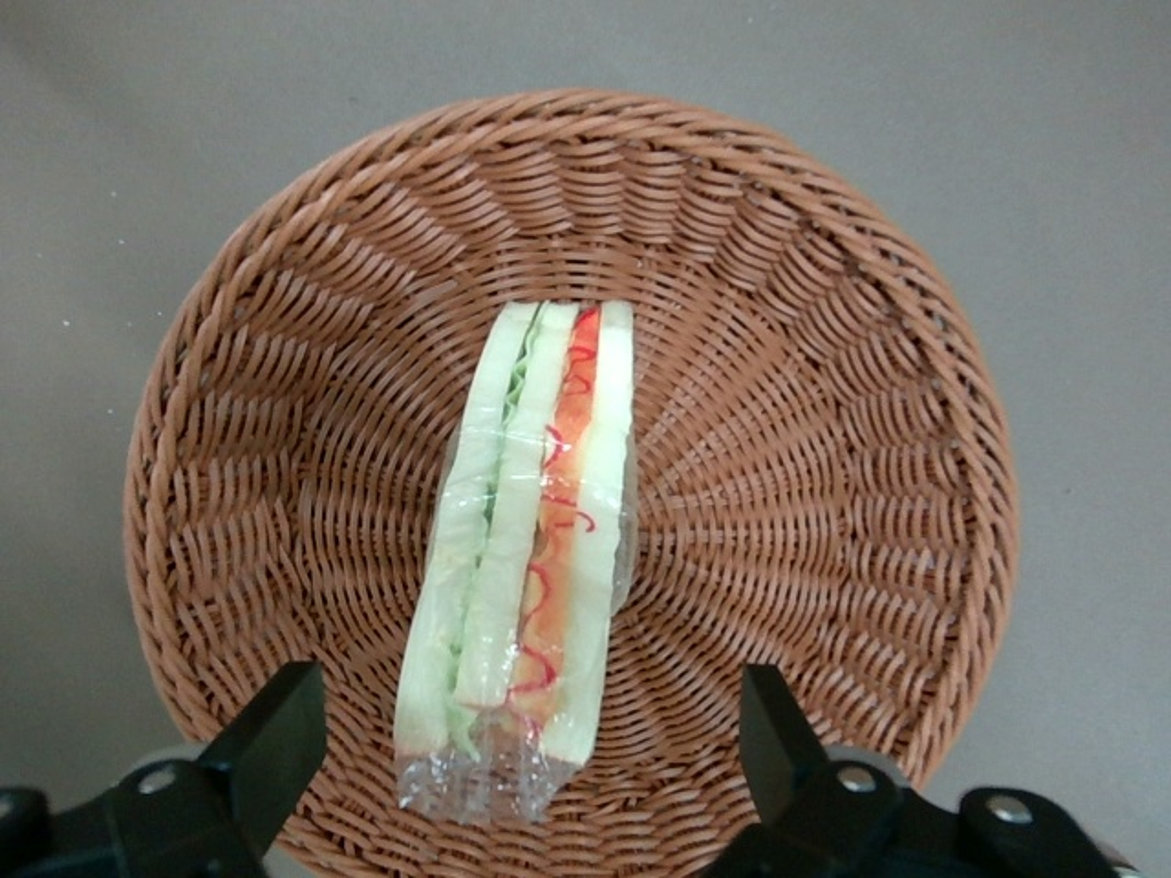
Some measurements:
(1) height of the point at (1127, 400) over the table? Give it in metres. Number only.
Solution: 0.000
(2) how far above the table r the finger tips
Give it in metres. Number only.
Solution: 0.127
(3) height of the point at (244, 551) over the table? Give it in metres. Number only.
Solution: 0.026
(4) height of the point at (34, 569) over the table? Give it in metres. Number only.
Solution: 0.000
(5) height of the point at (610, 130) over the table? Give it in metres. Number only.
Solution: 0.056
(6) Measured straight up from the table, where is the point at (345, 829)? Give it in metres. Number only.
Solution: 0.047
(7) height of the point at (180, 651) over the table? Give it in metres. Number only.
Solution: 0.052
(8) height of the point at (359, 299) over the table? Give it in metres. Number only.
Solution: 0.020
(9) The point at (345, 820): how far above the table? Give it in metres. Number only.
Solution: 0.044
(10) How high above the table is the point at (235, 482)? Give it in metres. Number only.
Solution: 0.029
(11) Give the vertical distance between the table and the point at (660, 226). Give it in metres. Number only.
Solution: 0.021
